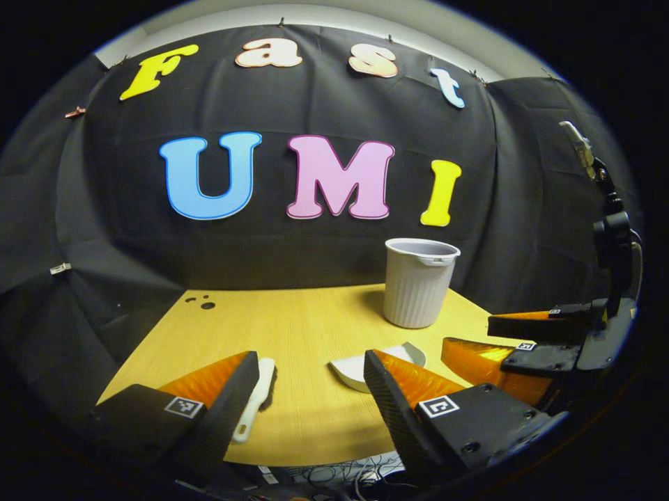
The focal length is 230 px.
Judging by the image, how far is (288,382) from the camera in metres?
0.396

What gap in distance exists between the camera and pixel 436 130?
686 millimetres

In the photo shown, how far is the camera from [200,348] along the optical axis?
0.465 metres

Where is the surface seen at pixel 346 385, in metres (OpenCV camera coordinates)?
(0.036, 0.324, 0.392)

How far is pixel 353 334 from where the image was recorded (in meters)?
0.588

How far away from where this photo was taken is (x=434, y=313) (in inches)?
23.94

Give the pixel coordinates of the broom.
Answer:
(256,398)

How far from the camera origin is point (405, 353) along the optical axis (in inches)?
19.50

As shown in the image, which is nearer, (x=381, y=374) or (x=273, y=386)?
(x=381, y=374)

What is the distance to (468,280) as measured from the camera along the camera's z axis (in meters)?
0.996

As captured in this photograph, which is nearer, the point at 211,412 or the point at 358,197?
the point at 211,412

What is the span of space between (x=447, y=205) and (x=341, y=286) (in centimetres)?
58.4

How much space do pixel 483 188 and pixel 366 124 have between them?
2.114 feet

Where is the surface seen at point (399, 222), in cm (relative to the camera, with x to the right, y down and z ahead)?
(24.7, -12.0, 81.0)

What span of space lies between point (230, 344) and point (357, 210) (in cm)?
62.6

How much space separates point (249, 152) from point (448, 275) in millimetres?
717

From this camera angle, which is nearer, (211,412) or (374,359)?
(211,412)

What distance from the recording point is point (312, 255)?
0.790m
